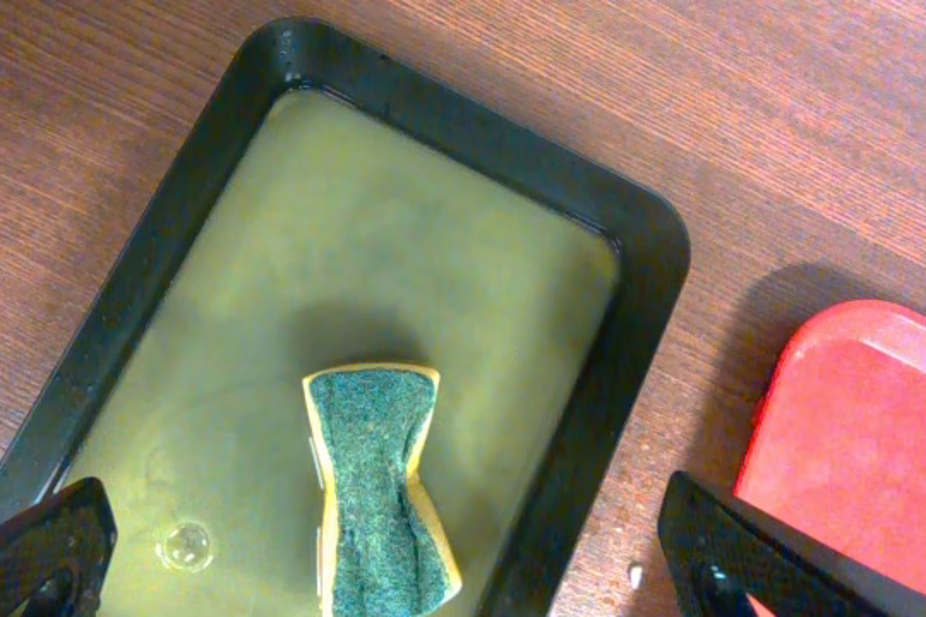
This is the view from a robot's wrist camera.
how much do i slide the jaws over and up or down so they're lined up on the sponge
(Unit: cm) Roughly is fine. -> right: 0cm, down: 10cm
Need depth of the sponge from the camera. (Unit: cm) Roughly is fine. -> approx. 20cm
